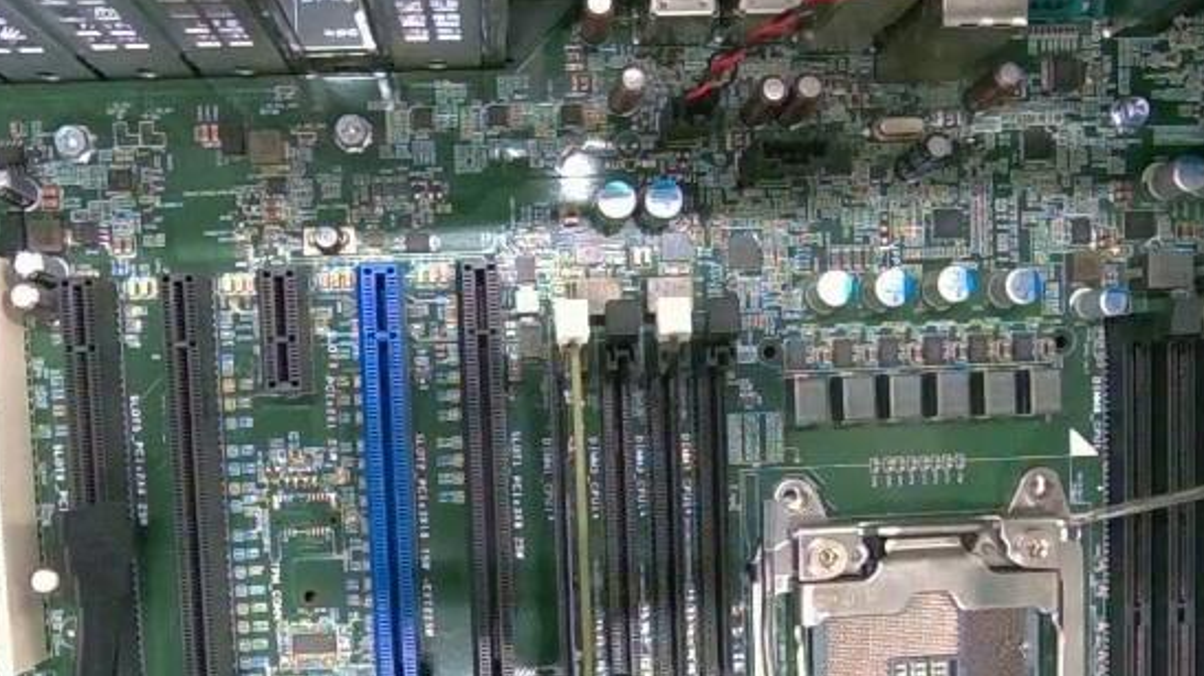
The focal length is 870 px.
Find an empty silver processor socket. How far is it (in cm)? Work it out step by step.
Pixel: (923, 663)
Edge pixels: (755, 672), (1089, 662)
Apparent size = √((1089 - 755)² + (672 - 662)²) = 334 px
Actual size ≈ 7.8 cm
Distance from the camera = focal length · actual size / apparent size = 870 · 7.8 / 334 = 20.3 cm
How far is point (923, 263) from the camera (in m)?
0.191
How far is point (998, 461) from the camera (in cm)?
19.3
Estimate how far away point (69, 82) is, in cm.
18.2
